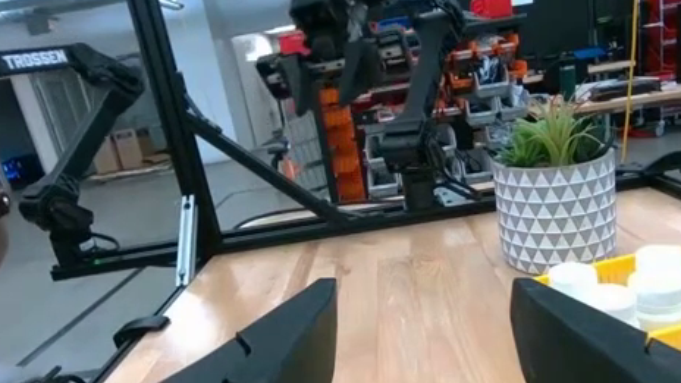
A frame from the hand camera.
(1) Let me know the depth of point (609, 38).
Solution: 395.3 cm
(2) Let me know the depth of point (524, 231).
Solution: 51.2 cm
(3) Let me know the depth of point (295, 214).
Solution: 87.2 cm
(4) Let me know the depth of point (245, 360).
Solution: 6.6 cm
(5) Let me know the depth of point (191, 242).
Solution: 74.6 cm
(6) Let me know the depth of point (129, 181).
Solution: 519.8 cm
